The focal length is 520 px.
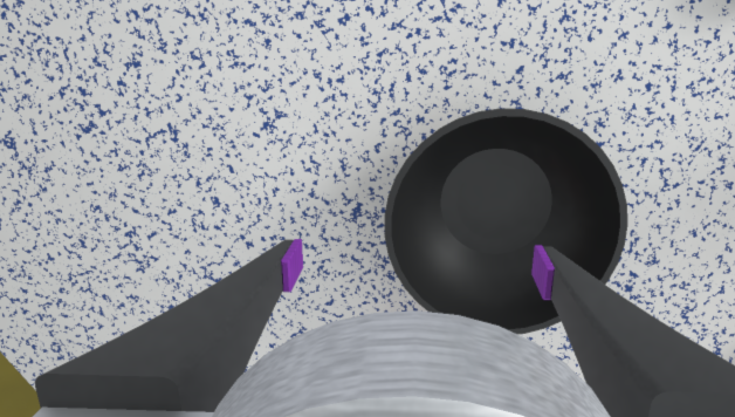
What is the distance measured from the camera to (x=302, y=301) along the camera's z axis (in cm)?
28.6

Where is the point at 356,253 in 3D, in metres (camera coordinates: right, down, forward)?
(-0.005, 0.024, 0.272)

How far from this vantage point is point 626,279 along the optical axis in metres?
0.256

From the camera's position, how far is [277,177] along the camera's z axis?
10.44 inches

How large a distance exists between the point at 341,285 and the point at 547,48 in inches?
6.12

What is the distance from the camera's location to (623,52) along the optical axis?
8.79 inches

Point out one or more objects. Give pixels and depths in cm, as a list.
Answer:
- bowl (500, 213): 25.0 cm

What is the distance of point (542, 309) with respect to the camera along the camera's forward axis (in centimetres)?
23.1

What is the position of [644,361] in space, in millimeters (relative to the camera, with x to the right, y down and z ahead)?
(50, 28, 90)

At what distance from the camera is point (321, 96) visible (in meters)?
0.249

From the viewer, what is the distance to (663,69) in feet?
0.731

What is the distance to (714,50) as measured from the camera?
0.217 m
